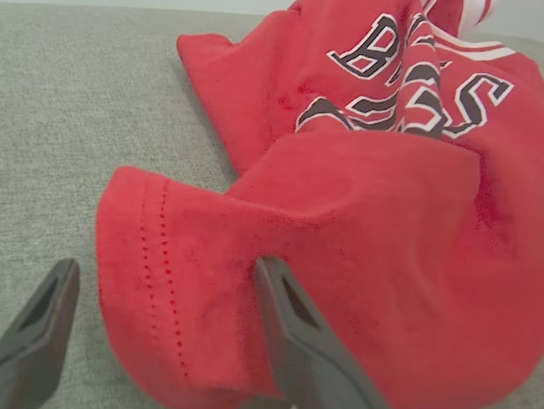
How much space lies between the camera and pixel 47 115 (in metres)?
0.187

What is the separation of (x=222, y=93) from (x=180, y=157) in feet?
0.133

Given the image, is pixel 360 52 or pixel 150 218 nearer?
pixel 150 218

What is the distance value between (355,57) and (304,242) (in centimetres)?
19.8

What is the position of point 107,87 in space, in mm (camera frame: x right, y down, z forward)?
(-86, -63, 220)

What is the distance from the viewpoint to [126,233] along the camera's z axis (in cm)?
10.3

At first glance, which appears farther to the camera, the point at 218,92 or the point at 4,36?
the point at 4,36

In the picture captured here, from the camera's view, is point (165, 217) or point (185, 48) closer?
point (165, 217)

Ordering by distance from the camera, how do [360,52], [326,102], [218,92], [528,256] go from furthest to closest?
[360,52] → [326,102] → [218,92] → [528,256]

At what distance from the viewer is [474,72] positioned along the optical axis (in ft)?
0.888

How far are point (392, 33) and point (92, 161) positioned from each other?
215 mm

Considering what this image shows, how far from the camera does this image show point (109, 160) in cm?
17.6

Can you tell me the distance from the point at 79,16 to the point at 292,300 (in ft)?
0.984

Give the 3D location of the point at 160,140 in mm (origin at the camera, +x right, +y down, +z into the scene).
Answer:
(-51, -30, 198)

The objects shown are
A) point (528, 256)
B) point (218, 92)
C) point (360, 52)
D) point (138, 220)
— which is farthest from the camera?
point (360, 52)

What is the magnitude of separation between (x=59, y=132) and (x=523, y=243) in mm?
197

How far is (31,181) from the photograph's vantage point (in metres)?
0.153

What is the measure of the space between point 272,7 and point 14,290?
0.569m

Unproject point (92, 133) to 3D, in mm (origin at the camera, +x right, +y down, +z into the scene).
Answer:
(-80, -33, 186)

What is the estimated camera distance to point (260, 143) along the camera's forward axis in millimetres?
196

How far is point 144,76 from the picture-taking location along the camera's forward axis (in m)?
0.241

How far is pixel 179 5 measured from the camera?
1.795 feet

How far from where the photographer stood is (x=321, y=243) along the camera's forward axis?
0.119 metres
